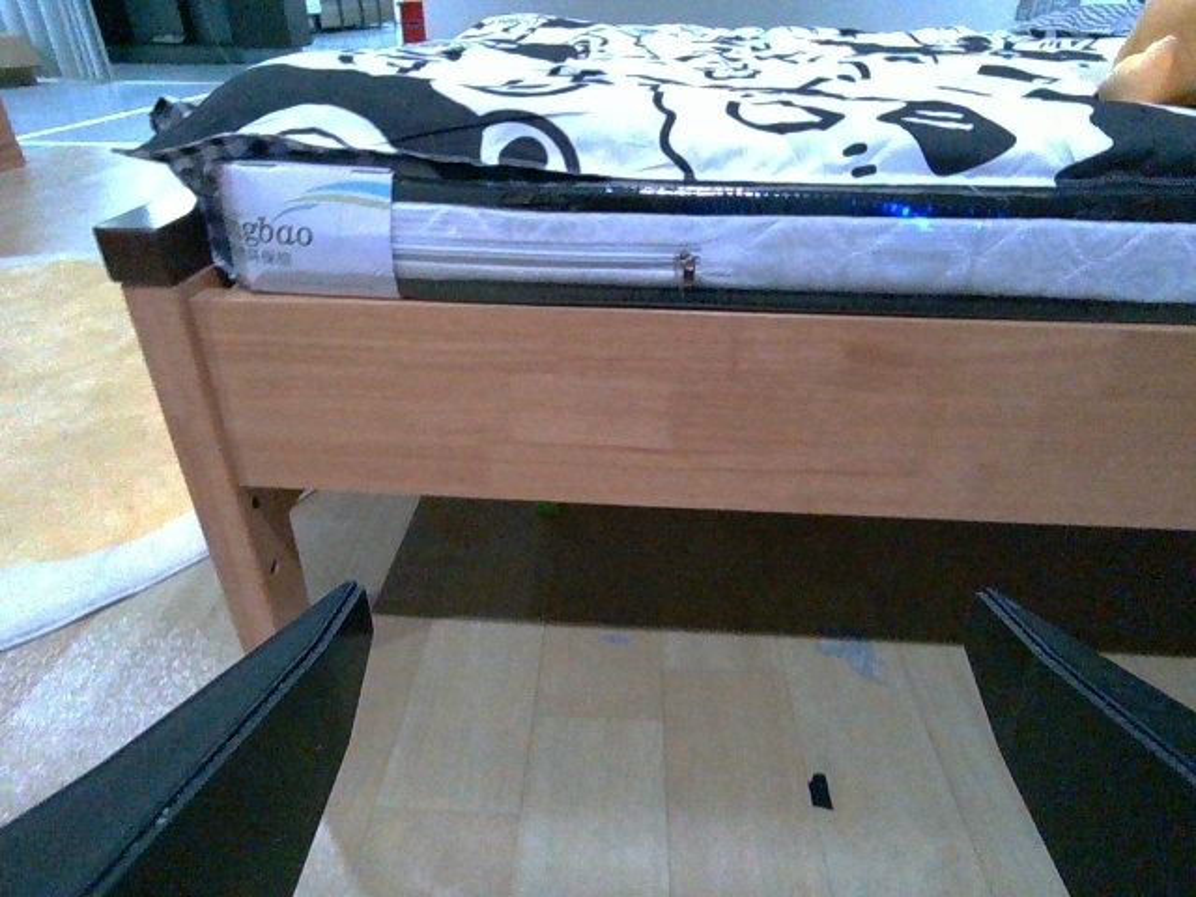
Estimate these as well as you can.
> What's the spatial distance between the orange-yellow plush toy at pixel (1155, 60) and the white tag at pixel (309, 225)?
0.650 m
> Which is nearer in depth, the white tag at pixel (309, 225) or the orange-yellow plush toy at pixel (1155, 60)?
the white tag
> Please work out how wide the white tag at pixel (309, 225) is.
0.114 m
